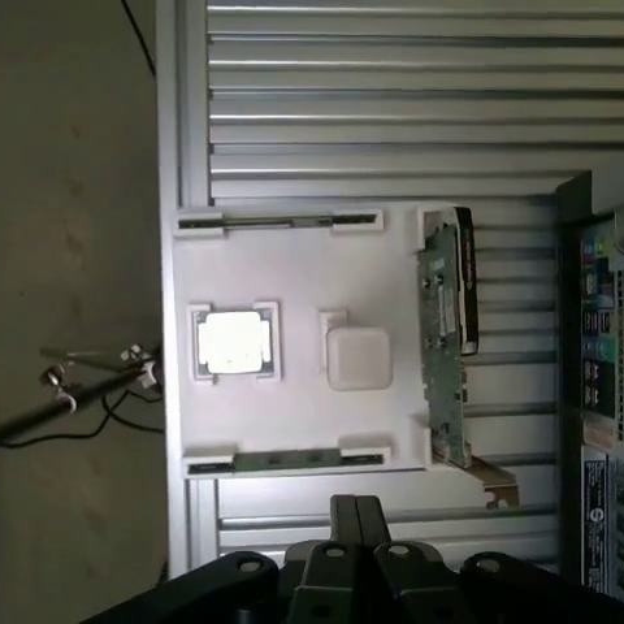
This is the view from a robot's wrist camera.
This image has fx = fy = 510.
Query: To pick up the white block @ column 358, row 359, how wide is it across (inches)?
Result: 1.1 inches.
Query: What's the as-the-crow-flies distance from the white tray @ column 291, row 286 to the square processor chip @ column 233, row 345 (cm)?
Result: 6.0 centimeters.
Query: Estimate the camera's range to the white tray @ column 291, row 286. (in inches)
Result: 14.6 inches.
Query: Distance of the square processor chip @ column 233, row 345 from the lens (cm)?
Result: 35.9 centimeters.
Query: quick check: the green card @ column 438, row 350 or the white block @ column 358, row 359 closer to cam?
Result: The white block.
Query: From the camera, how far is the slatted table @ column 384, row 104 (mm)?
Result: 384 millimeters.
